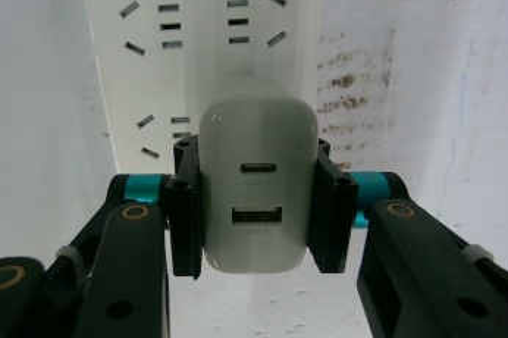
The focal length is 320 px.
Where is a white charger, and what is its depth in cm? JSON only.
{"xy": [257, 137], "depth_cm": 8.9}
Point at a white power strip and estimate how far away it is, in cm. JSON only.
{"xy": [181, 36], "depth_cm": 11.7}
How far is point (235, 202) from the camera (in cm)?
9.5
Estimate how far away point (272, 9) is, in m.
0.114
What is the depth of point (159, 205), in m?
0.089
